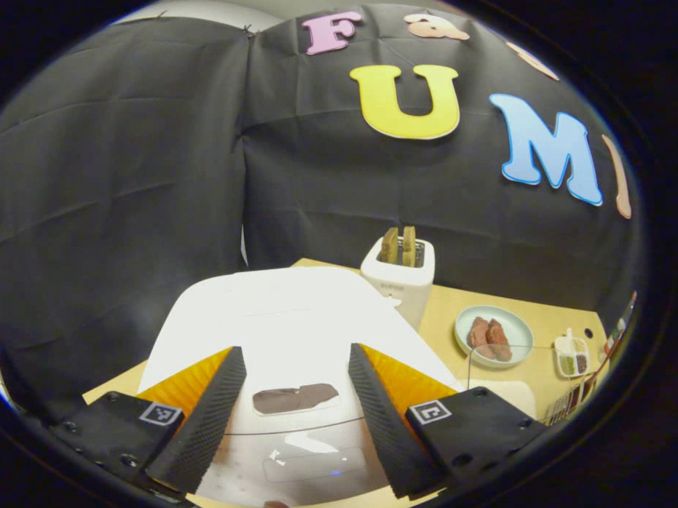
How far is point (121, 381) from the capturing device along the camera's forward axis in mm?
230

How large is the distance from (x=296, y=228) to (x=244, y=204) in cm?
28.0

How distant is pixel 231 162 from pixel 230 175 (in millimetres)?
60

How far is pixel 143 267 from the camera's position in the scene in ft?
1.927

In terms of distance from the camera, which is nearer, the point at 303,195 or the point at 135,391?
the point at 135,391

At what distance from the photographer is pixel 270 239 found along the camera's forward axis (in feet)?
2.979

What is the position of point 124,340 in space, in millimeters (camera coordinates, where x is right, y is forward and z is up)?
(-780, 533, -378)

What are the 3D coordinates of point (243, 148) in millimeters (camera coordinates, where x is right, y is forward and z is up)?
(-366, 796, 492)

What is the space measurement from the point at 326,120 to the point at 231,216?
556mm

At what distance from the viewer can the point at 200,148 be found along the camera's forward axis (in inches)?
25.88

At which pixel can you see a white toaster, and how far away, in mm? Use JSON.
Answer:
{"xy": [397, 275], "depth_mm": 404}

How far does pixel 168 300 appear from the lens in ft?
2.254

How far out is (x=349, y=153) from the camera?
0.653 meters

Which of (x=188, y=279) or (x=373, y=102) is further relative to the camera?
(x=188, y=279)

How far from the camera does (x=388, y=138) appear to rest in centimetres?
58.8

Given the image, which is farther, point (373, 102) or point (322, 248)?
point (322, 248)

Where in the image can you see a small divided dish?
(572, 356)

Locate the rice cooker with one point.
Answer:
(279, 332)

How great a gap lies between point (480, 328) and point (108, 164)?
113.7 cm

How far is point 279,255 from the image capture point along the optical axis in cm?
92.3
